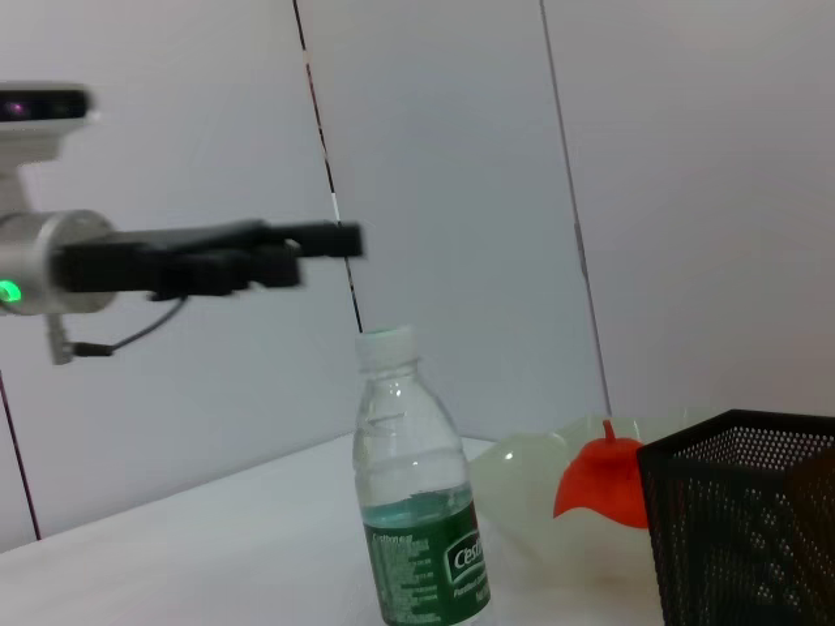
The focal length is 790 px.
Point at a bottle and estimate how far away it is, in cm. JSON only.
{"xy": [410, 463], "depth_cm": 39.3}
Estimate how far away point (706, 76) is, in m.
0.558
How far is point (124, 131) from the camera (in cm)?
84.6
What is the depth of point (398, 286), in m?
0.922
